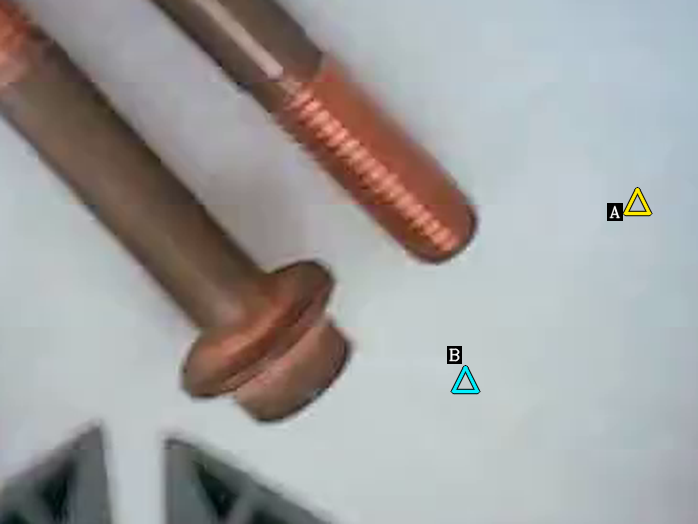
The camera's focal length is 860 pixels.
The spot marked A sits 20.9 cm from the camera.
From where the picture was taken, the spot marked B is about 20.6 cm away.
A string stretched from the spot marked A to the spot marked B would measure 6.1 cm.
